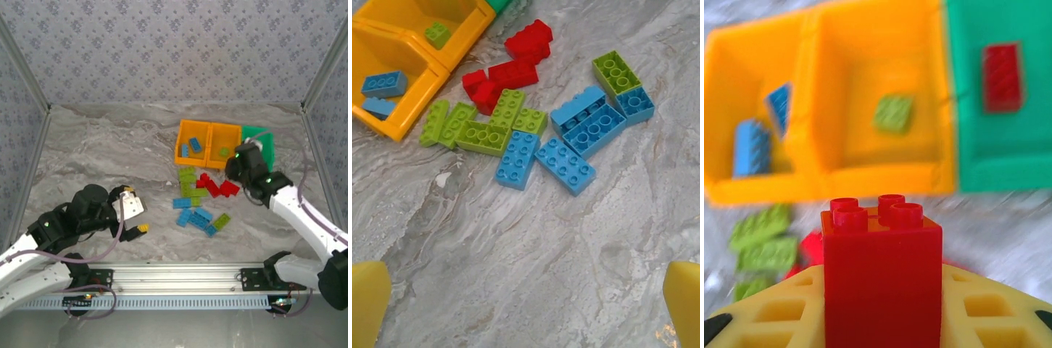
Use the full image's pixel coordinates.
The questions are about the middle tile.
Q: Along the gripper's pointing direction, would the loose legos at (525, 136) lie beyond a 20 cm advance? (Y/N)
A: Y
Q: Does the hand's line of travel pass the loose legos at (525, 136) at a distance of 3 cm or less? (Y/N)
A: N
